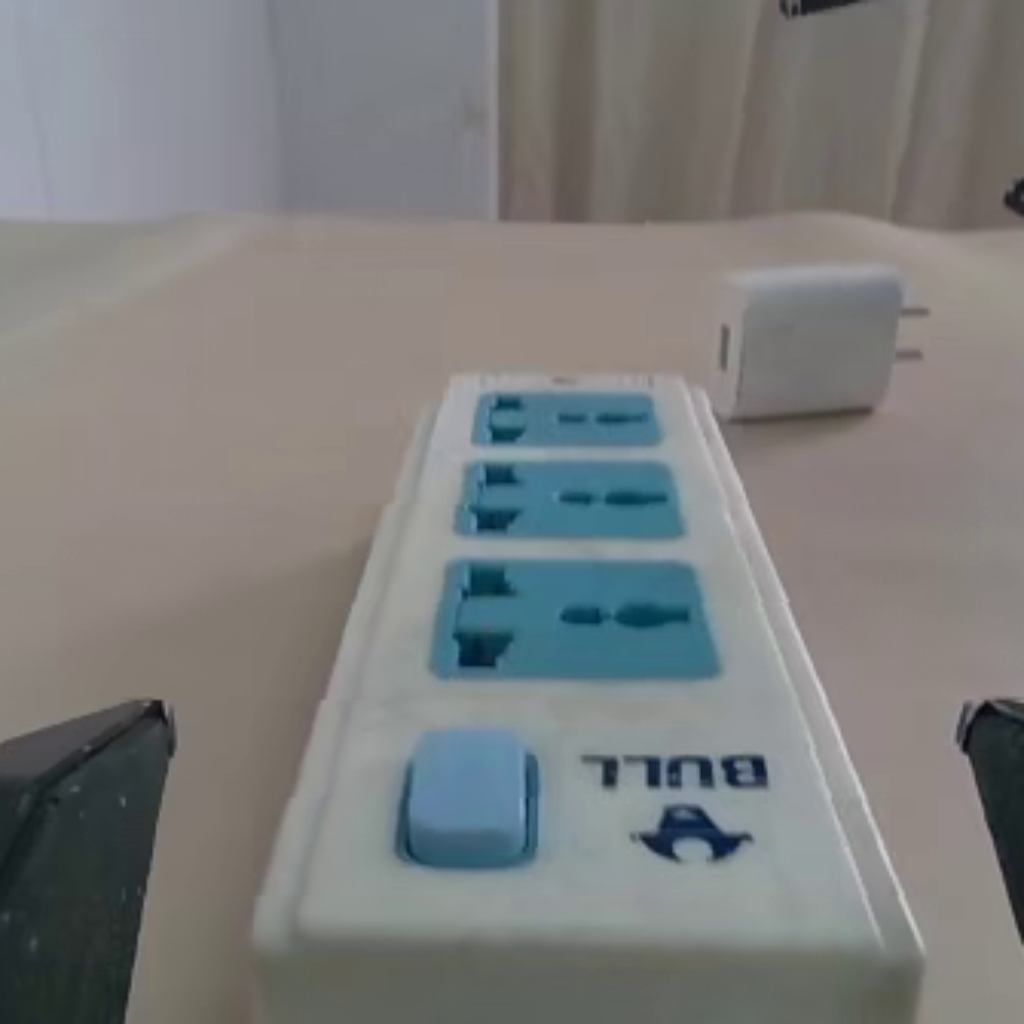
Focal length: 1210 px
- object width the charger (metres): 0.048
